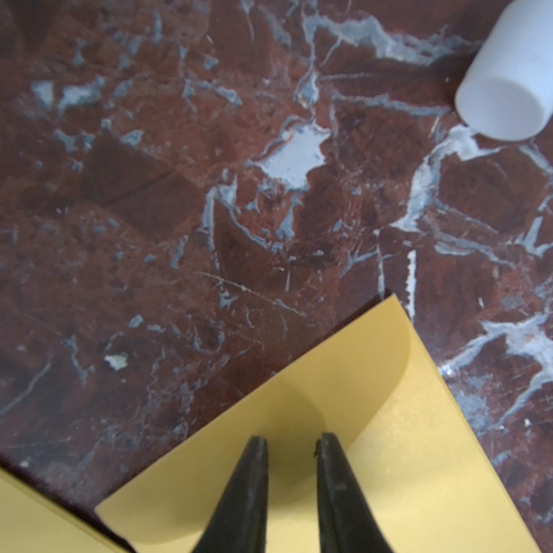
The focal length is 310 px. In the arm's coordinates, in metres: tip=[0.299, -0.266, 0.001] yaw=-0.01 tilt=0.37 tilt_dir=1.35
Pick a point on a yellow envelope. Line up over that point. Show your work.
Yellow envelope: at (355, 432)
Going straight down, the gripper lands at: (292, 445)
Gap right in the picture: about 0.020 m
Gap up in the picture: about 0.003 m
Picture right, in the arm's axes = (cos(yaw), sin(yaw)) = (cos(-0.01), sin(-0.01)) = (1.000, -0.010)
Picture up, in the arm's axes = (-sin(yaw), cos(yaw)) = (0.010, 1.000)
Move = gap right * picture right + gap up * picture up = 0.020 * (1.000, -0.010) + 0.003 * (0.010, 1.000) = (0.020, 0.003) m
Target = tip + move = (0.299, -0.266) + (0.020, 0.003) = (0.319, -0.263) m
Length of the move = sqrt(0.020^2 + 0.003^2) = 0.02022 m
Lined up already (within 0.02 m)? 0.02022 >= 0.02, so no
